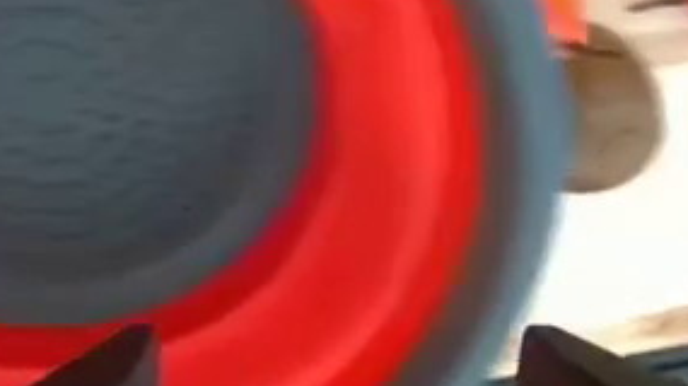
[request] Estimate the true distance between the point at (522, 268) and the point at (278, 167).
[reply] 8 centimeters
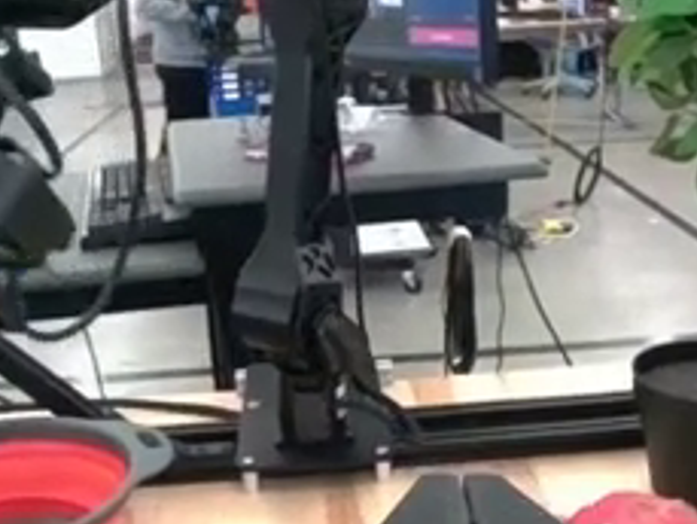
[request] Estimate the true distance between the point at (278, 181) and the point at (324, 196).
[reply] 4 centimeters
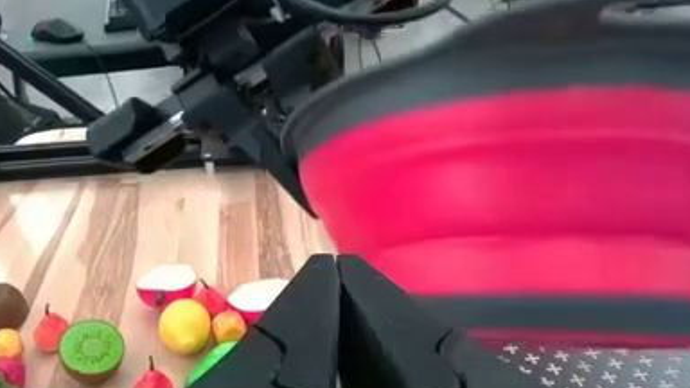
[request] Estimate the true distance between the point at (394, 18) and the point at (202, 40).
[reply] 9 centimeters
